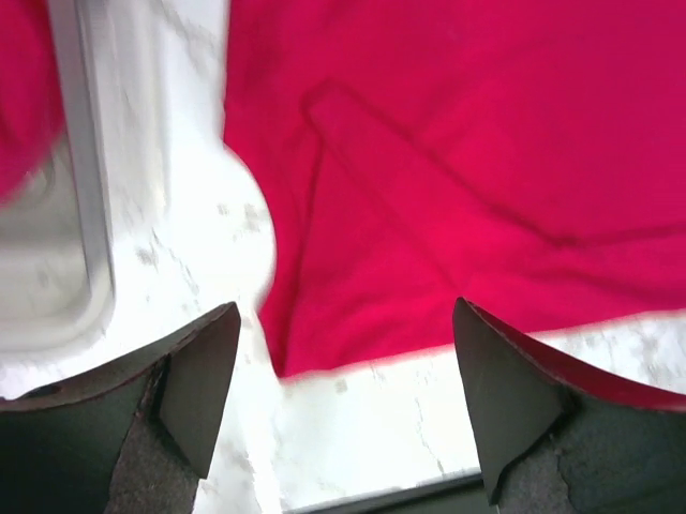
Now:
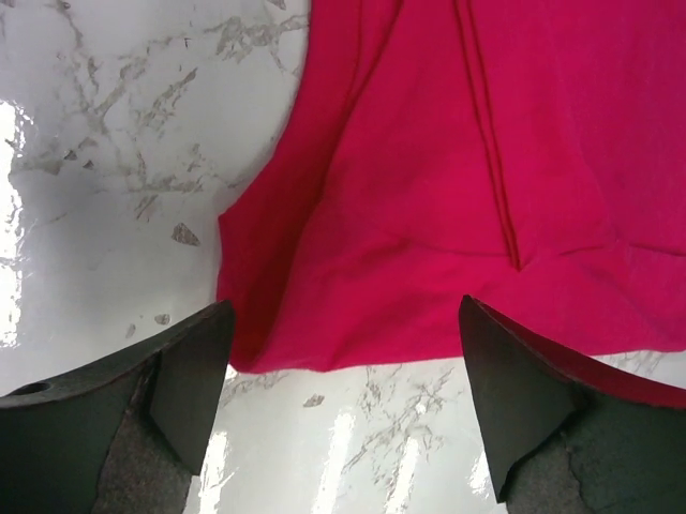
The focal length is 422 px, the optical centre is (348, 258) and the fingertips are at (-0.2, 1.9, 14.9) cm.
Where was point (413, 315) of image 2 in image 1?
[387, 332]
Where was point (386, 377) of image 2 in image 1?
[387, 367]
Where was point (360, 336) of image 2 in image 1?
[353, 347]
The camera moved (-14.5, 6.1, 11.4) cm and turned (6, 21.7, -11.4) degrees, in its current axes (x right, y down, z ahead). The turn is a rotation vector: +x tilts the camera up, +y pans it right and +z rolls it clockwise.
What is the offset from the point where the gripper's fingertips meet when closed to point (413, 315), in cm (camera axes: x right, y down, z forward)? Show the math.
In image 1: (387, 332)
Lens distortion: small
With the camera's turn undone = (387, 332) rotated by (-6, -21.7, 11.4) degrees = (202, 373)
Shift in x = 202 − 413 = -211 px
Pixels from centre = 202 − 348 = -146 px
Depth = (focal length × move right − pixels from centre × move ahead) / shift = (422 × (-14.5) − (-146) × 11.4) / (-211) = (-6119 − (-1664.4)) / (-211) = -4454.6 / (-211) = 21.1 cm
Right of the camera = (x − centre x) × depth / focal length = (413 − 348) × 21.1 / 422 = 3.2 cm
Down from the camera = (y − centre y) × depth / focal length = (315 − 258) × 21.1 / 422 = 2.9 cm
From the fingertips = (right, down, depth) − fingertips = (3.2, 2.9, 21.1) − (-0.2, 1.9, 14.9) = (3.4, 1.0, 6.2) cm
Would closing now pinch that exact spot? no
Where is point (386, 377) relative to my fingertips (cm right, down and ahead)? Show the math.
In image 1: (387, 367)
Lens distortion: small
With the camera's turn undone = (387, 367) rotated by (-6, -21.7, 11.4) degrees = (193, 412)
Shift in x = 193 − 386 = -193 px
Pixels from centre = 193 − 348 = -155 px
Depth = (focal length × move right − pixels from centre × move ahead) / shift = (422 × (-14.5) − (-155) × 11.4) / (-193) = (-6119 − (-1767)) / (-193) = -4352 / (-193) = 22.5 cm
Right of the camera = (x − centre x) × depth / focal length = (386 − 348) × 22.5 / 422 = 2.0 cm
Down from the camera = (y − centre y) × depth / focal length = (377 − 258) × 22.5 / 422 = 6.3 cm
From the fingertips = (right, down, depth) − fingertips = (2.0, 6.3, 22.5) − (-0.2, 1.9, 14.9) = (2.2, 4.4, 7.6) cm
Would closing now pinch that exact spot? no
